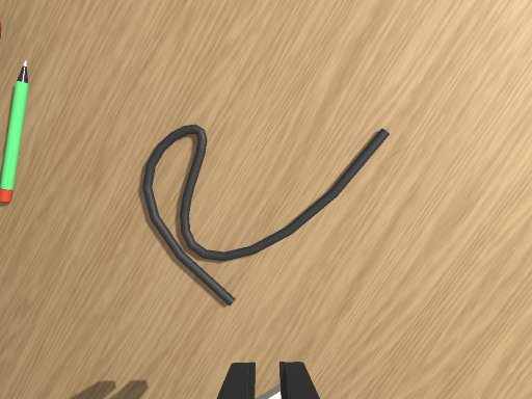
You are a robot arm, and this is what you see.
what's the in-plane offset to the pen from the tool tip's line Answer: Lining up the fingers on the pen means moving them 163 mm left and 77 mm up.
Break down the path from the hand to the spot at <521, 245> into its three gripper-frame parts. Answer: For the tool tip to get to the spot at <521, 245>, move it 147 mm right, 17 mm up and 80 mm forward.
how far is the pen in front of gripper along the direction its pointing Answer: The approach depth from the fingertips to the pen is about 124 mm.
Along the gripper's pointing direction, how far is the fingertip plane from the spot at <526, 259>? Answer: Ignoring sideways offset, the spot at <526, 259> is ahead of the fingertips along the tool axis by 79 mm.
